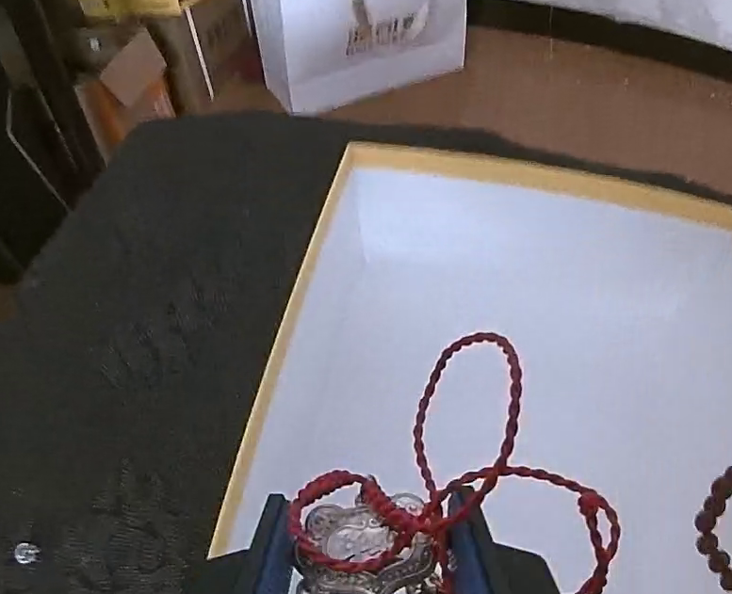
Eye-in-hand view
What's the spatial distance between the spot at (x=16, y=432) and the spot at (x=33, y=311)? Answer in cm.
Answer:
10.5 centimeters or so.
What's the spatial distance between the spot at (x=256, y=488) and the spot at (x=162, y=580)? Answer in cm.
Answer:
11.0 centimeters or so.
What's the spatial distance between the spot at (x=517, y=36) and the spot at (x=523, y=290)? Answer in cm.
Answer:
132.4 centimeters or so.
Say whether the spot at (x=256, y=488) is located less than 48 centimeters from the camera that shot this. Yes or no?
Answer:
yes
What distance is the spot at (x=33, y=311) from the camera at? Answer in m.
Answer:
Close to 0.404 meters.
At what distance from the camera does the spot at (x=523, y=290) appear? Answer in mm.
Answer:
About 383 millimeters from the camera.
